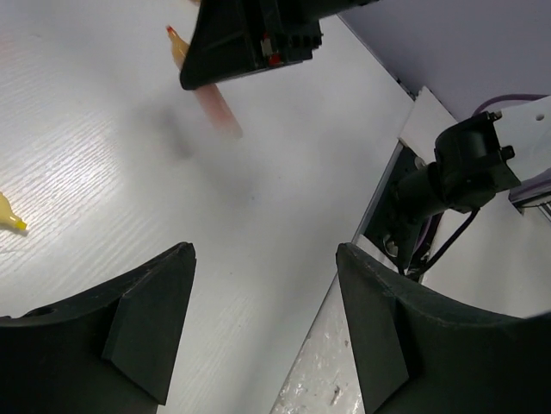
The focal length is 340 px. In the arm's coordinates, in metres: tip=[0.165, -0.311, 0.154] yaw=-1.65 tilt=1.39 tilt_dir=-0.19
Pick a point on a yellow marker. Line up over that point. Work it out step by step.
Yellow marker: pixel (9, 219)
Where the gripper would land: (175, 307)
Offset right in the image ≈ -0.118 m
Offset up in the image ≈ 0.043 m
Image right, in the arm's axes = (cos(yaw), sin(yaw)) = (cos(-1.65), sin(-1.65)) = (-0.079, -0.997)
Image up, in the arm's axes = (-sin(yaw), cos(yaw)) = (0.997, -0.079)
Move = offset right × image right + offset up × image up = -0.118 × (-0.079, -0.997) + 0.043 × (0.997, -0.079) = (0.052, 0.114) m
Goal = tip + move = (0.165, -0.311) + (0.052, 0.114) = (0.217, -0.197) m
Length of the move = √(0.052² + 0.114²) = 0.125 m
Lined up before the move (within 0.02 m)? 0.125 ≥ 0.02, so no
